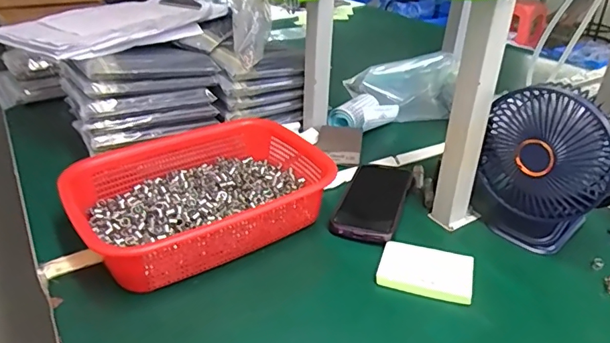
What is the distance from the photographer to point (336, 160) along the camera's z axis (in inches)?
28.15

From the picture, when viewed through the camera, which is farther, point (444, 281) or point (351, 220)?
point (351, 220)

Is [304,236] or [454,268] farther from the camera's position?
[304,236]

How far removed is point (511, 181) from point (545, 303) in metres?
0.136

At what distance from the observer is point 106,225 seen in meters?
0.525

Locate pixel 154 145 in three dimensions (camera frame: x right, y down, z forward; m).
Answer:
(-0.197, -0.034, 0.619)

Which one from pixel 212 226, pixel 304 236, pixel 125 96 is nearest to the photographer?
pixel 212 226

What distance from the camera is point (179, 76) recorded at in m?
0.704

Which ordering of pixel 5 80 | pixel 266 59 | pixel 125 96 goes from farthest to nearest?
pixel 5 80, pixel 266 59, pixel 125 96

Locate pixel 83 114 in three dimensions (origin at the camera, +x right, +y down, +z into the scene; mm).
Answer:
(-295, -75, 632)

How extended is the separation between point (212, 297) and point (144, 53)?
39.3cm

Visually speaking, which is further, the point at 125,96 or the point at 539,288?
the point at 125,96

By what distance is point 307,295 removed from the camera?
490 mm

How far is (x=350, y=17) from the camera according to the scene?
5.603ft

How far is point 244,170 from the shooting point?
25.02 inches

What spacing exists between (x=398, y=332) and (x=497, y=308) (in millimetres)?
105

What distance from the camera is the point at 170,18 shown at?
759mm

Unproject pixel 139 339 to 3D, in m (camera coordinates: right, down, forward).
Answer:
(-0.150, 0.152, 0.430)

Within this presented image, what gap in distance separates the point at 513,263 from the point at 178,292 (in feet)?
1.215

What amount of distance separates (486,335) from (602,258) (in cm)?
21.1

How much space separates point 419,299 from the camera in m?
0.485

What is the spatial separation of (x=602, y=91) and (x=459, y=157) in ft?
1.066

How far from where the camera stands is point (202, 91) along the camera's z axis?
0.718 m
